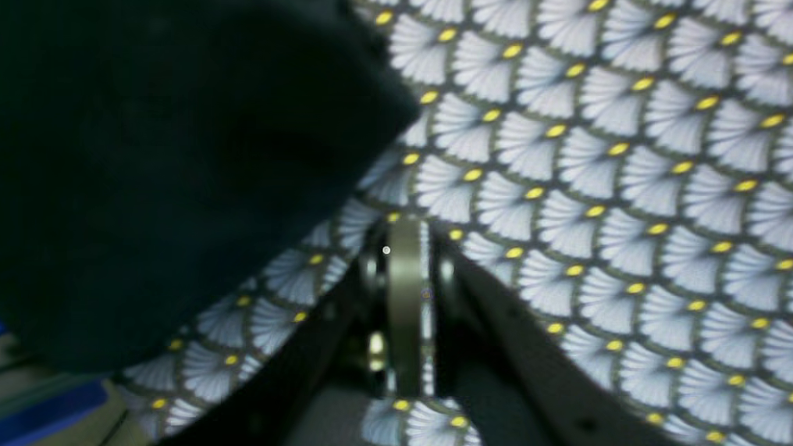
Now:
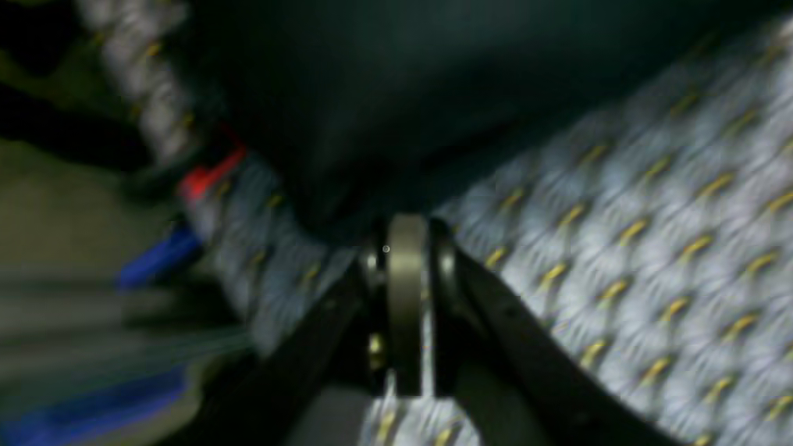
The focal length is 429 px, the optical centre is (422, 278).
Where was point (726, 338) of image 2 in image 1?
hidden
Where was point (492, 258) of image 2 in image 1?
hidden
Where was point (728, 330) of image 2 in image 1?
hidden
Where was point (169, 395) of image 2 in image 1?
[73, 412]
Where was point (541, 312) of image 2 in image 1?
hidden
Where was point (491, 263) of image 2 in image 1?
hidden
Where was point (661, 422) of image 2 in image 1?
out of view
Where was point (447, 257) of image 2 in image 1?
on the gripper
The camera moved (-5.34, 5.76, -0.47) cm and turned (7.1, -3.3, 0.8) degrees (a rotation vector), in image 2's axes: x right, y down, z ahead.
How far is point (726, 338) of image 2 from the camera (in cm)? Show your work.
In image 1: hidden, so can't triangulate
Depth by eye ≈ 18.8 cm
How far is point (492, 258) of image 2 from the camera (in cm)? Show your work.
In image 1: hidden, so can't triangulate
Depth by eye ≈ 19.6 cm
